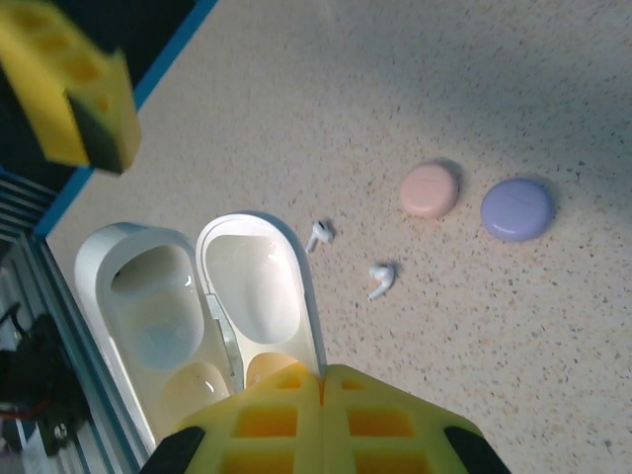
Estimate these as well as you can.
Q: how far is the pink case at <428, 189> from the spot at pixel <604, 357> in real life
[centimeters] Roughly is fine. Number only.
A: 17
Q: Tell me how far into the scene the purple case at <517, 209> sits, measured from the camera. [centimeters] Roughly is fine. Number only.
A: 28
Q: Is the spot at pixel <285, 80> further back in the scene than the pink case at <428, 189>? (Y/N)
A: Y.
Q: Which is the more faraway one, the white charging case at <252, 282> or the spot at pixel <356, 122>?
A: spot at pixel <356, 122>
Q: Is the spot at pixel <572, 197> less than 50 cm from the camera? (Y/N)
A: Y.
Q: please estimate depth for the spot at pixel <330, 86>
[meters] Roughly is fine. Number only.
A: 0.44
